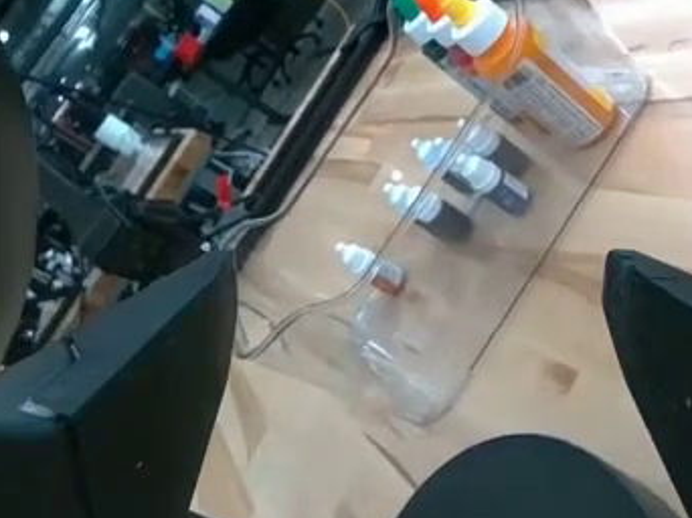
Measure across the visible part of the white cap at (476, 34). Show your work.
Physical size: about 2.8 cm
Opposite edges: (464, 50), (497, 7)
Size in the image = sqrt((497 - 464)^2 + (50 - 7)^2) = 54 px
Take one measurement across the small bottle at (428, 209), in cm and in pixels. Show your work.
Physical size: about 5.8 cm
Opposite edges: (390, 184), (467, 236)
Size in the image = sqrt((467 - 390)^2 + (236 - 184)^2) = 93 px
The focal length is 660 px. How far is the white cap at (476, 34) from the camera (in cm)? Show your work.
Depth = focal length * physical size / size in the image = 660 * 2.8 / 54 = 34.2 cm
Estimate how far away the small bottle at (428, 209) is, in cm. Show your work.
Depth = focal length * physical size / size in the image = 660 * 5.8 / 93 = 41.2 cm
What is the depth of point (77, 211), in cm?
69.1
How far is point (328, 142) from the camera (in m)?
0.76
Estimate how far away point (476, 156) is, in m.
0.37
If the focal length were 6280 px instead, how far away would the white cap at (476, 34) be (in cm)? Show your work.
Depth = focal length * physical size / size in the image = 6280 * 2.8 / 54 = 325.6 cm
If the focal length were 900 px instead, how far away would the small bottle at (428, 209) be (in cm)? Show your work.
Depth = focal length * physical size / size in the image = 900 * 5.8 / 93 = 56.1 cm
